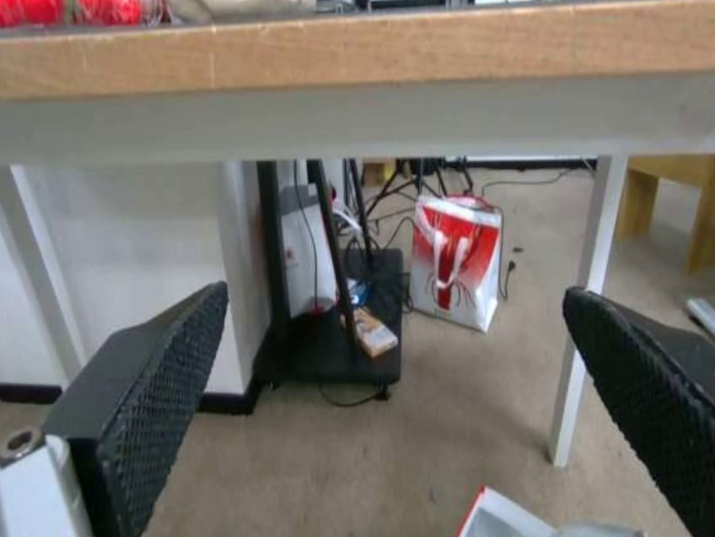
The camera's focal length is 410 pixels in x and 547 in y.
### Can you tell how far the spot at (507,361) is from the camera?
1242 mm

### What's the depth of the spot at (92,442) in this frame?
63 mm

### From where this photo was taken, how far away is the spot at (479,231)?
1278 mm

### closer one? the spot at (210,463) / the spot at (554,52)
The spot at (554,52)

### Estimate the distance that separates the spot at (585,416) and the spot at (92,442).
1199 mm

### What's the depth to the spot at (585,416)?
1047 mm

